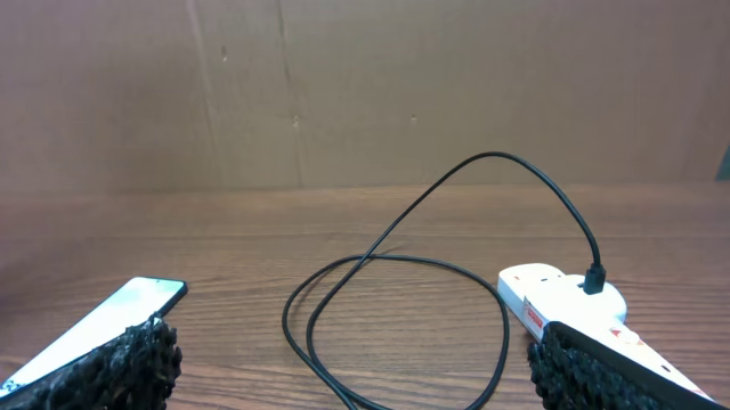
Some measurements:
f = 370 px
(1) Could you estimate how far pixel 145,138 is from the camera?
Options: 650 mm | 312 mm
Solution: 650 mm
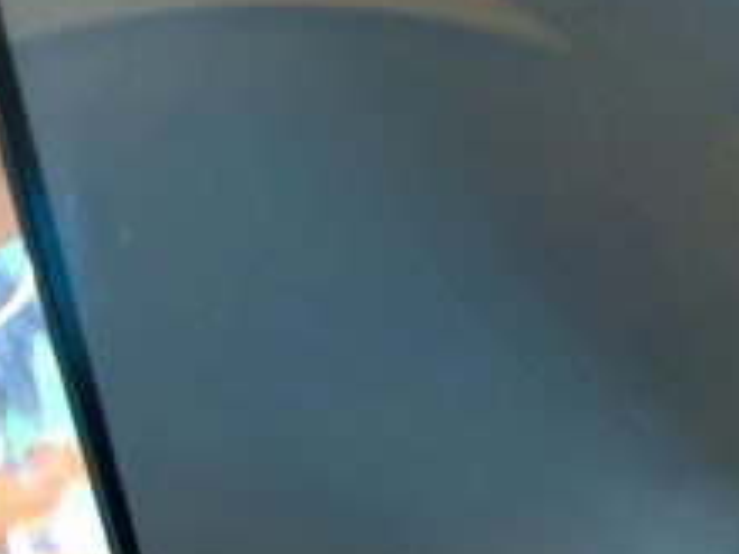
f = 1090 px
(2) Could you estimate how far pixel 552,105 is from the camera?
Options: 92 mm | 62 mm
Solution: 62 mm
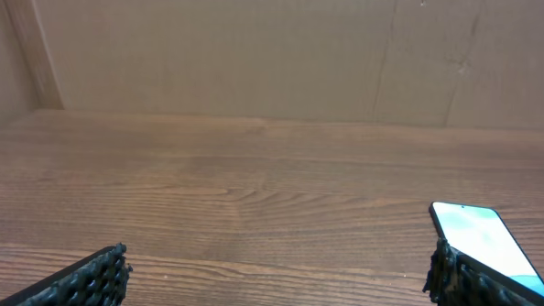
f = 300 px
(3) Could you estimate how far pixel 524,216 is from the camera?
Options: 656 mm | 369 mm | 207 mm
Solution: 369 mm
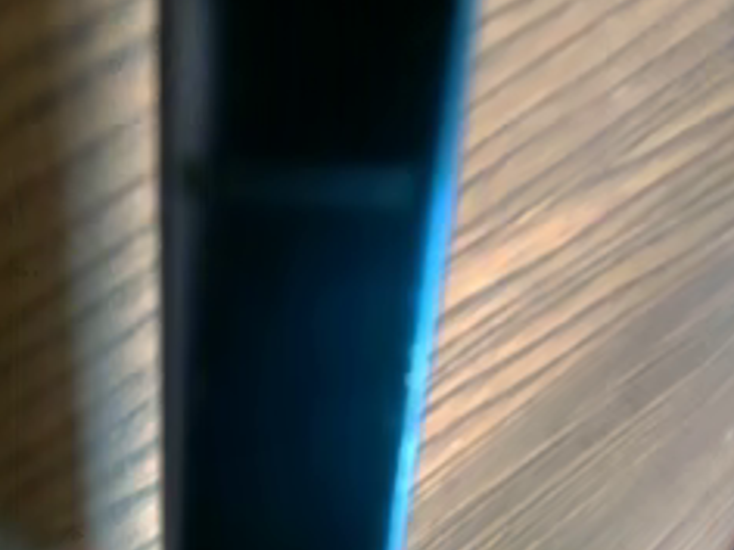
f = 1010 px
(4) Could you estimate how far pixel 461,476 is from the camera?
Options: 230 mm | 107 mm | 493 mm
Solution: 230 mm
